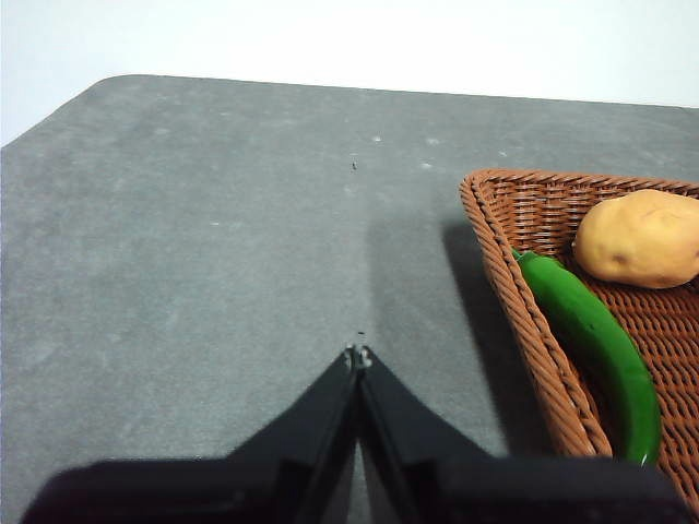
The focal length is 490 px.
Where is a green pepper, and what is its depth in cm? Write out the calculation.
Position in the image: (595, 344)
Opposite edges: (576, 361), (627, 334)
Size in pixels = sqrt((627 - 576)**2 + (361 - 334)**2) = 58 px
Actual size ~ 2.9 cm
Distance from the camera = focal length * actual size / size in pixels = 490 * 2.9 / 58 = 24.5 cm
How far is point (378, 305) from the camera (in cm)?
32.5
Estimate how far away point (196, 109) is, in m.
0.609
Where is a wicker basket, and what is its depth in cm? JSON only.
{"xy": [513, 274], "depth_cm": 25.5}
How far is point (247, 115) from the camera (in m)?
0.606
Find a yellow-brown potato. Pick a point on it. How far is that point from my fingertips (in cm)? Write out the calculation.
Where the fingertips would meet: pixel (361, 381), depth ~ 12.3 cm
Yellow-brown potato: pixel (639, 239), depth ~ 30.6 cm
Ahead = object depth - fingertip depth = 30.6 - 12.3 = 18.3 cm
Right of the fingertips ~ 17.2 cm
Down from the fingertips ~ -4.4 cm
Distance = sqrt(ahead**2 + right**2 + down**2) = sqrt(18.3**2 + 17.2**2 + (-4.4)**2) = 25.5 cm
